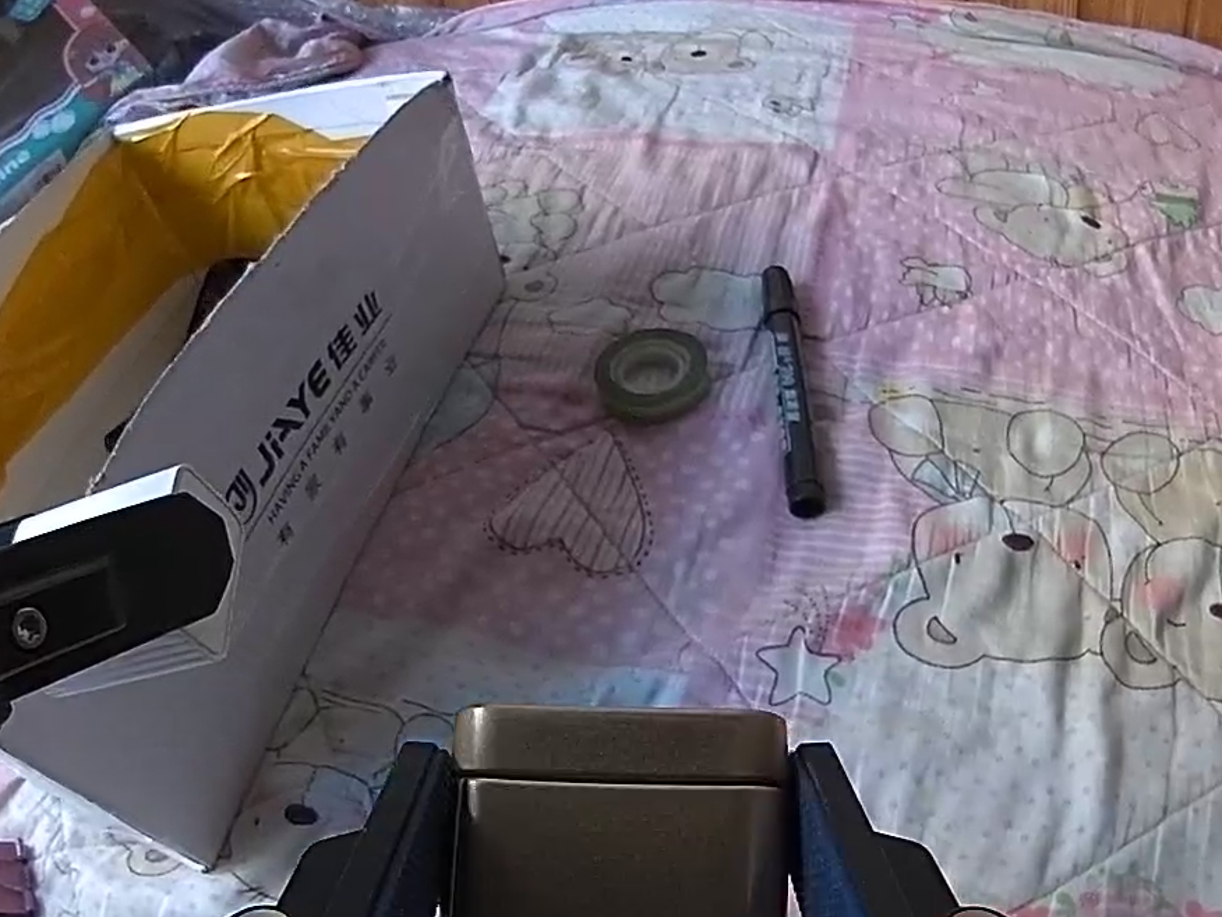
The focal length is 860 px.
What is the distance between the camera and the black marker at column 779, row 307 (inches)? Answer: 14.1 inches
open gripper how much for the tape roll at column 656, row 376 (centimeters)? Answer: 4.7 centimeters
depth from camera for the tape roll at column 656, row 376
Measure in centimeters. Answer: 35.6 centimeters
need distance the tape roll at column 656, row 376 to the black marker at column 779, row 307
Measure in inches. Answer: 2.4 inches
